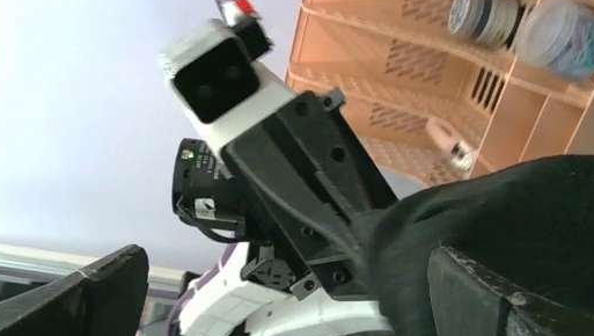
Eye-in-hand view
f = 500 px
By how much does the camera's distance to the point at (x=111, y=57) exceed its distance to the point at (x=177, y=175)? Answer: 36.3 cm
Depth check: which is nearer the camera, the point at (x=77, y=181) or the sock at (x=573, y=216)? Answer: the sock at (x=573, y=216)
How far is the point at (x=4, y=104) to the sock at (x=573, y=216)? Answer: 76.8 cm
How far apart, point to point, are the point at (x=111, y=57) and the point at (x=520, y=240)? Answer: 66.5 cm
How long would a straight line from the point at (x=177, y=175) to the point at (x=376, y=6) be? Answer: 44.8 cm
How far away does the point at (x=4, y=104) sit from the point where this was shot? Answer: 72.7 cm
